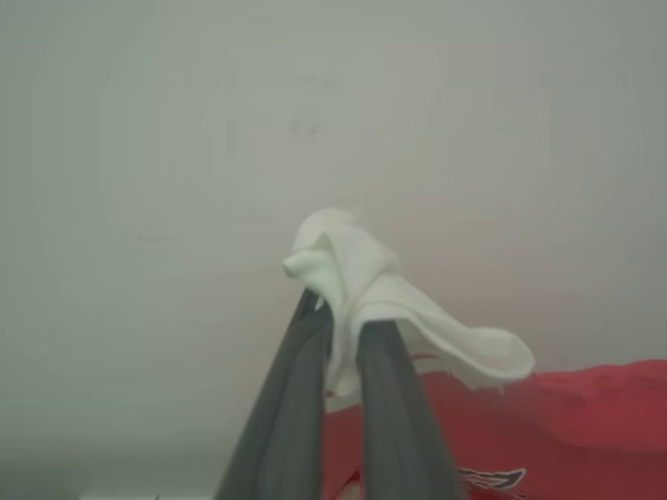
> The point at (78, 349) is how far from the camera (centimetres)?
The estimated depth of the point at (78, 349) from the camera is 35.2 cm.
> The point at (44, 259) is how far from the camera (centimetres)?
The estimated depth of the point at (44, 259) from the camera is 30.4 cm.
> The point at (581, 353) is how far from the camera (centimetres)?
The estimated depth of the point at (581, 353) from the camera is 34.5 cm.
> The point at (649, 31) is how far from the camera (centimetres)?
The estimated depth of the point at (649, 31) from the camera is 21.9 cm.
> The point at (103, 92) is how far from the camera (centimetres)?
The estimated depth of the point at (103, 92) from the camera is 24.5 cm.
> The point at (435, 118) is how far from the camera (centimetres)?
The estimated depth of the point at (435, 118) from the camera is 24.7 cm.
